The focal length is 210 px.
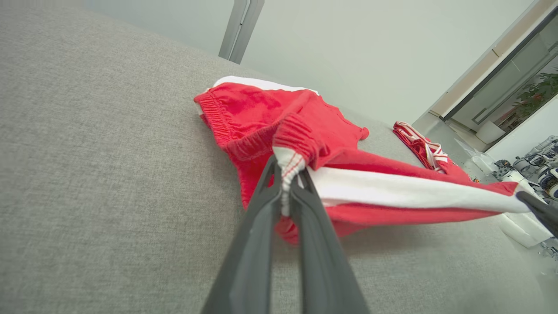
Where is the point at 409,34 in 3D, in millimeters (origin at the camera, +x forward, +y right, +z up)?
(754, 472, 423)

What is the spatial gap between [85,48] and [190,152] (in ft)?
0.569

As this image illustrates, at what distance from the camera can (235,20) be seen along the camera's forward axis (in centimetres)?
61.7

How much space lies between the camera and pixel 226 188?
178 mm

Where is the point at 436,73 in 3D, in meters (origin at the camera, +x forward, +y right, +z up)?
(0.905, 0.684, 0.338)

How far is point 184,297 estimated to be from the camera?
12.0 cm

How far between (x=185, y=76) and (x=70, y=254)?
213 millimetres

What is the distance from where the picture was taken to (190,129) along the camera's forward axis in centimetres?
20.2

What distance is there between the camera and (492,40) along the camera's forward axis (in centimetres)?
83.6

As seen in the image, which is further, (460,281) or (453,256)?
(453,256)

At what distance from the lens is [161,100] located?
212 mm

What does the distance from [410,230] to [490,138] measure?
5.340 meters

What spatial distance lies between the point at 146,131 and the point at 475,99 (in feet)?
17.251

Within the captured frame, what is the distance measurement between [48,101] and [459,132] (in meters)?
5.119

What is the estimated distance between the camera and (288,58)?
72.8 centimetres

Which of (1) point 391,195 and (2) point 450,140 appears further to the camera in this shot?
(2) point 450,140

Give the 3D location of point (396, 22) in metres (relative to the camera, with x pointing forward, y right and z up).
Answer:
(0.713, 0.401, 0.441)

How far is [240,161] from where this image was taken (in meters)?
0.173

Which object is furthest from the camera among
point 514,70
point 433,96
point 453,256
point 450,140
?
point 514,70

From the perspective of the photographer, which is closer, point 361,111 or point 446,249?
point 446,249

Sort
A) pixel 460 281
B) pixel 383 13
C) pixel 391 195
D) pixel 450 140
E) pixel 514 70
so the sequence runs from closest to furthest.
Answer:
1. pixel 391 195
2. pixel 460 281
3. pixel 383 13
4. pixel 450 140
5. pixel 514 70

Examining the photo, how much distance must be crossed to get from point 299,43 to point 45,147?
2.306 ft

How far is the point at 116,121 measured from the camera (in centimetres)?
17.2
